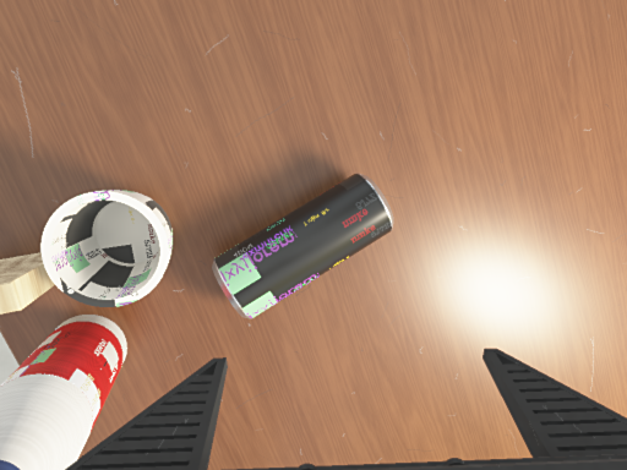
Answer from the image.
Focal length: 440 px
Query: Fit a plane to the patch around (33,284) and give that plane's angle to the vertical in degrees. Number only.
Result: 0
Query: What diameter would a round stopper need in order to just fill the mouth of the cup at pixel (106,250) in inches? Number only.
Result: 2.4
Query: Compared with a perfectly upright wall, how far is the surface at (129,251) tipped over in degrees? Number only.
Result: 90
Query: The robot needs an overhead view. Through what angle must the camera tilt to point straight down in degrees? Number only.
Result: 15
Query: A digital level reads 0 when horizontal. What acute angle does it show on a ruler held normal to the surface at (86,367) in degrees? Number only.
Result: 0
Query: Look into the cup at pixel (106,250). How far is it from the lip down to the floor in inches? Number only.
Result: 2.9
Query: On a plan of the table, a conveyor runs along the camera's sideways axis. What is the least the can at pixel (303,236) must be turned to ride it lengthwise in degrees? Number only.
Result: 30
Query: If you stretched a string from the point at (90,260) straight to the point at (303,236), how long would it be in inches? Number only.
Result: 5.8
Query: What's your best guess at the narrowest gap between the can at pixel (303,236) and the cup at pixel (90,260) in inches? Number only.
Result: 1.2
